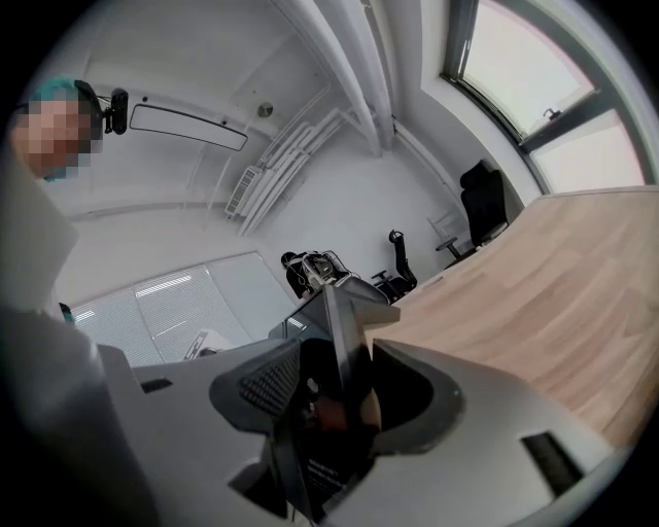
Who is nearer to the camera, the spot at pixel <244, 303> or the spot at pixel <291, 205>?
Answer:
the spot at pixel <244, 303>
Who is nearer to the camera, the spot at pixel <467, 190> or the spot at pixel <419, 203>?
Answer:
the spot at pixel <467, 190>
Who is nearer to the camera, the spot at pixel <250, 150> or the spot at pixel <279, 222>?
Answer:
the spot at pixel <250, 150>
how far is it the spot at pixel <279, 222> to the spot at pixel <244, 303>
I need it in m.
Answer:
~1.57 m
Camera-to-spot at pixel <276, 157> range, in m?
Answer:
~2.05 m
